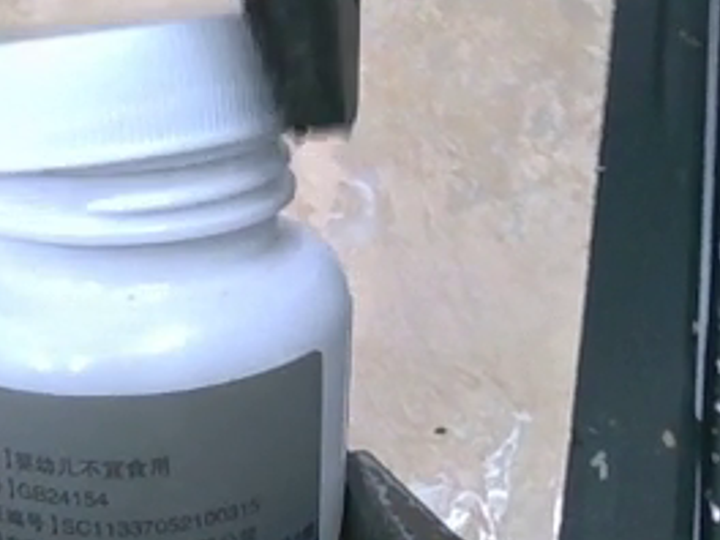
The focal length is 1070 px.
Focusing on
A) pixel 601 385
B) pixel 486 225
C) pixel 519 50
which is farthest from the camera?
pixel 519 50

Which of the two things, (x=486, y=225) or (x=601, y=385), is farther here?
(x=486, y=225)

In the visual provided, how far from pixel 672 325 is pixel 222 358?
281mm

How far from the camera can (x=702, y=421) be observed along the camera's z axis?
0.342 meters

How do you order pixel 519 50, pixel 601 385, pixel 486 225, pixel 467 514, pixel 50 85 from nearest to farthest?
1. pixel 50 85
2. pixel 467 514
3. pixel 601 385
4. pixel 486 225
5. pixel 519 50

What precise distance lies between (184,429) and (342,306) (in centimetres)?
2.4

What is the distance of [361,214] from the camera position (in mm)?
374

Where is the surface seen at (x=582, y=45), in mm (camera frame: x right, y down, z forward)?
(82, -84, 417)

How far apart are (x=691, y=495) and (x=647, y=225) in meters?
0.095

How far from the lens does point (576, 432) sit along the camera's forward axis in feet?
1.110

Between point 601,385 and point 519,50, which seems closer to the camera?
point 601,385

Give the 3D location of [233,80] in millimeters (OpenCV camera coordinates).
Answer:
(-12, -18, 101)

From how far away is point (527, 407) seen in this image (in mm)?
339

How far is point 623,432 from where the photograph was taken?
34.0 centimetres

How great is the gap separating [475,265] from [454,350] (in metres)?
0.033

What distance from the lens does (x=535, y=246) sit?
370 millimetres

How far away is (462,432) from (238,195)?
24.1 cm

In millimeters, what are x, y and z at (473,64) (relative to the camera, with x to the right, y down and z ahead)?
(41, -77, 410)

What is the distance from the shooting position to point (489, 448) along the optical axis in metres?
0.332

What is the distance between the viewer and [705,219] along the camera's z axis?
0.381 metres

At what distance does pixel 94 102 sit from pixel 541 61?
33.5cm

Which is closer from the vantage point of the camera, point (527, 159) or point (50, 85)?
point (50, 85)

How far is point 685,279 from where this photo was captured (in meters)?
0.368
